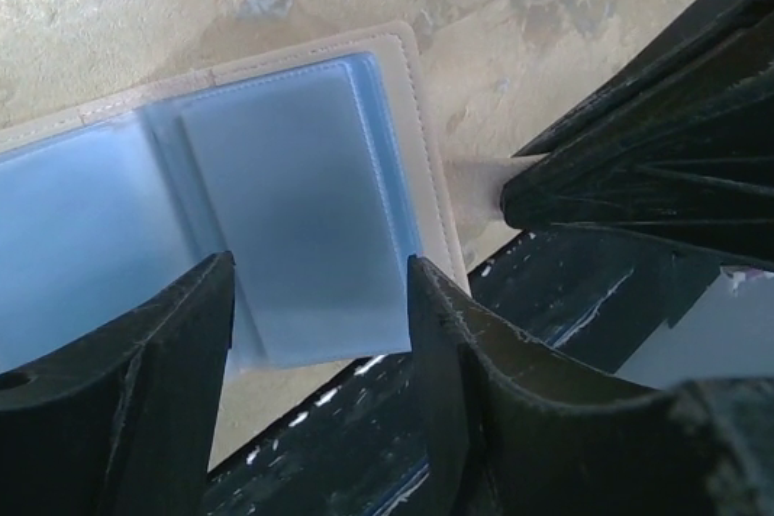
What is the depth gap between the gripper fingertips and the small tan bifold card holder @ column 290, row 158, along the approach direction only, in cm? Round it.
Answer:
4 centimetres
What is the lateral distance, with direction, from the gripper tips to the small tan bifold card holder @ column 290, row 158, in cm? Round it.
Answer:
left 1 centimetre
